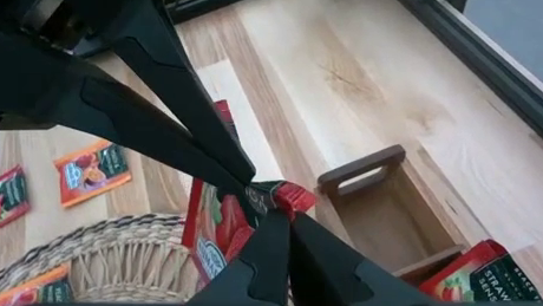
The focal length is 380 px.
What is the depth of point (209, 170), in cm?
11.7
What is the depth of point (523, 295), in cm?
21.0
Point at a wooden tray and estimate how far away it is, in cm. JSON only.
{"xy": [399, 236], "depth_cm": 30.8}
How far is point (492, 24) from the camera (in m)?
1.584
